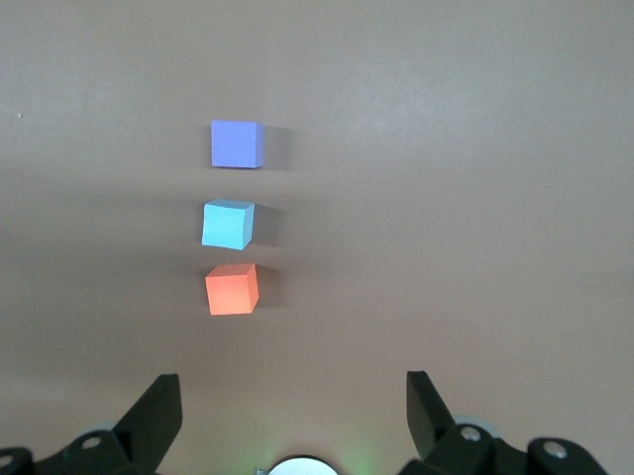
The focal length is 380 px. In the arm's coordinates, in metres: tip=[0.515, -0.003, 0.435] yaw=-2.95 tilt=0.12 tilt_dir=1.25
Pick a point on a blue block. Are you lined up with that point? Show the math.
Blue block: pixel (236, 141)
Spot straight below the gripper: (326, 215)
Offset right in the image ≈ -0.118 m
Offset up in the image ≈ 0.111 m
Image right, in the arm's axes = (cos(yaw), sin(yaw)) = (cos(-2.95), sin(-2.95)) = (-0.982, -0.190)
Image up, in the arm's axes = (-sin(yaw), cos(yaw)) = (0.190, -0.982)
Move = offset right × image right + offset up × image up = -0.118 × (-0.982, -0.190) + 0.111 × (0.190, -0.982) = (0.137, -0.087) m
Target = tip + move = (0.515, -0.003) + (0.137, -0.087) = (0.652, -0.090) m
Length of the move = √(0.137² + (-0.087)²) = 0.162 m
Lined up (within 0.02 m)? 0.162 ≥ 0.02, so no
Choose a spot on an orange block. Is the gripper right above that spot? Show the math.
Orange block: pixel (232, 284)
Spot straight below the gripper: (326, 215)
Offset right in the image ≈ -0.136 m
Offset up in the image ≈ -0.093 m
Image right, in the arm's axes = (cos(yaw), sin(yaw)) = (cos(-2.95), sin(-2.95)) = (-0.982, -0.190)
Image up, in the arm's axes = (-sin(yaw), cos(yaw)) = (0.190, -0.982)
Move = offset right × image right + offset up × image up = -0.136 × (-0.982, -0.190) + (-0.093) × (0.190, -0.982) = (0.116, 0.117) m
Target = tip + move = (0.515, -0.003) + (0.116, 0.117) = (0.631, 0.114) m
Length of the move = √(0.116² + 0.117²) = 0.165 m
Lined up (within 0.02 m)? 0.165 ≥ 0.02, so no
